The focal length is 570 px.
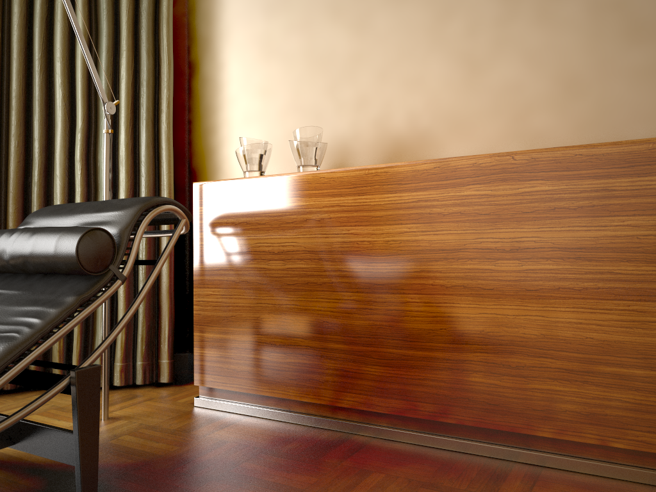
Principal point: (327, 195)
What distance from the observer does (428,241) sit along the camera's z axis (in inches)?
70.3

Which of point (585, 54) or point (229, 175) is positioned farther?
point (229, 175)

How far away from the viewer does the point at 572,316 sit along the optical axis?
1563mm

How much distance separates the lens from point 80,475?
141 cm

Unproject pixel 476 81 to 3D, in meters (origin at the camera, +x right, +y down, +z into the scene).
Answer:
(0.58, -0.44, 2.19)

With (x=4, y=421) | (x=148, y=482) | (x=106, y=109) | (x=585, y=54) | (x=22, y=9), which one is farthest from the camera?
(x=22, y=9)

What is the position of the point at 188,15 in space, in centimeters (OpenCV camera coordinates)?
(-74, -95, 300)

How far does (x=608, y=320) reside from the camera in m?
1.52

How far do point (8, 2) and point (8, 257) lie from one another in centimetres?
161

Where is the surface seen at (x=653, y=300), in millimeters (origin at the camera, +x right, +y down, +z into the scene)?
(843, 274, 1468)

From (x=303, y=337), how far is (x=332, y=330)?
0.41ft

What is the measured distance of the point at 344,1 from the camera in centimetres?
251

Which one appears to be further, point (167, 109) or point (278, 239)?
point (167, 109)

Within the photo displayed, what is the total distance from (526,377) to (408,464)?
1.38 feet

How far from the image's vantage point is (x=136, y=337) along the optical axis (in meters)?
2.62

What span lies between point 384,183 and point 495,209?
37cm

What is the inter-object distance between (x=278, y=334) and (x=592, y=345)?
1.04 metres

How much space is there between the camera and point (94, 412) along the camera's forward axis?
4.75ft

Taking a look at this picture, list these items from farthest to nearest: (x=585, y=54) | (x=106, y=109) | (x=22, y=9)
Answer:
(x=22, y=9) → (x=106, y=109) → (x=585, y=54)

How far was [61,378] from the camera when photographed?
147cm

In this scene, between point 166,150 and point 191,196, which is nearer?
point 166,150

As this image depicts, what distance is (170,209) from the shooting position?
5.72 feet

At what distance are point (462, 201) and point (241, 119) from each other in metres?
1.38
